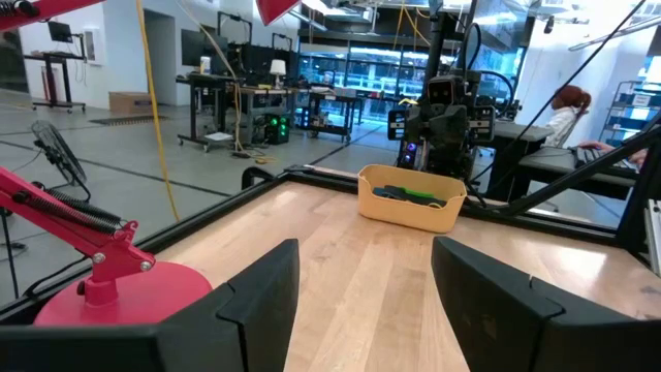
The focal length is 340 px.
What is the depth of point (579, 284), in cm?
49.0
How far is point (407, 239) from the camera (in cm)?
57.7
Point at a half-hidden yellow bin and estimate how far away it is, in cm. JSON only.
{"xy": [430, 218], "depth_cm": 60.4}
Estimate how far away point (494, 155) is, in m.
1.163
